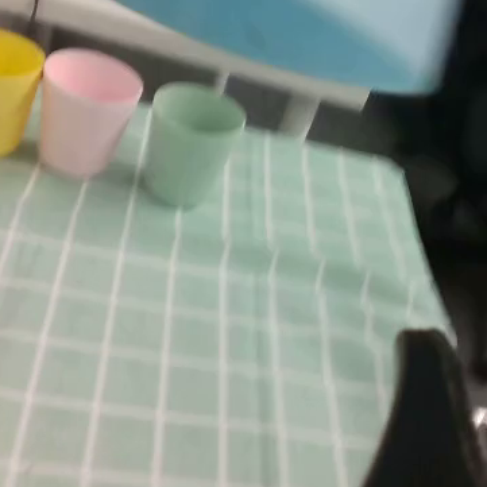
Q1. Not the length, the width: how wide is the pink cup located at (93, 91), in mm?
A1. Roughly 64 millimetres

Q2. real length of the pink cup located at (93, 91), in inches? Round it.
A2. Roughly 4 inches

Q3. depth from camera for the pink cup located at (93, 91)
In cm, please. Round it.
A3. Roughly 69 centimetres

